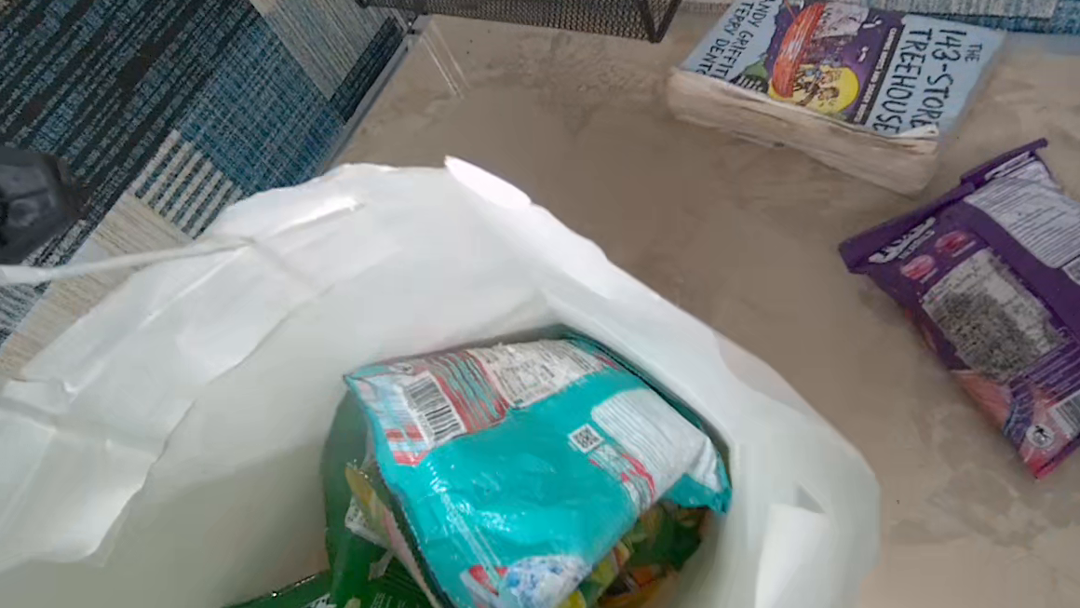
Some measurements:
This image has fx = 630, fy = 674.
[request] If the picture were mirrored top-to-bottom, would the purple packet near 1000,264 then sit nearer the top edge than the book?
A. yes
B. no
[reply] A
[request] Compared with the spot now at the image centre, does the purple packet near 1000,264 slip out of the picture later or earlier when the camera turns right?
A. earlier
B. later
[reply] B
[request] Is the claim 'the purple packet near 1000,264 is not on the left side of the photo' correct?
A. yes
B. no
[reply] A
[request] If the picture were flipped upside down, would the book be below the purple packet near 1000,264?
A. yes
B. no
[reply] A
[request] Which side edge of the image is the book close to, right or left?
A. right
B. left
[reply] A
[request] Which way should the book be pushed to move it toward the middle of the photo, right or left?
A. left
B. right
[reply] A
